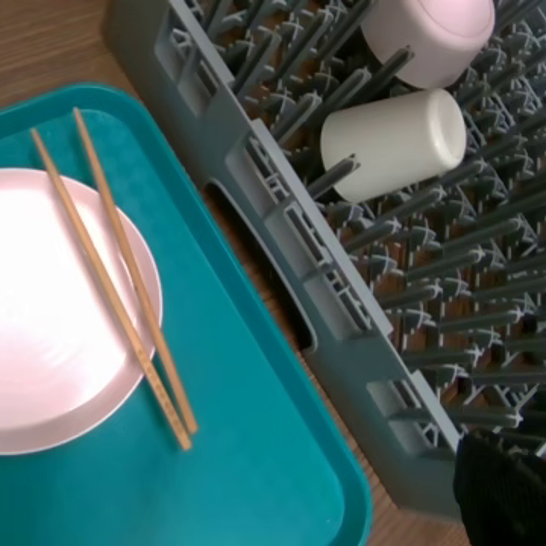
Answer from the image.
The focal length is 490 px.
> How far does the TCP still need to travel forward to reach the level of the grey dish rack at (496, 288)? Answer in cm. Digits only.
31.2
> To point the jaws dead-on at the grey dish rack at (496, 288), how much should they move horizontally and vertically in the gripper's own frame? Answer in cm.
24.1 right / 13.0 down
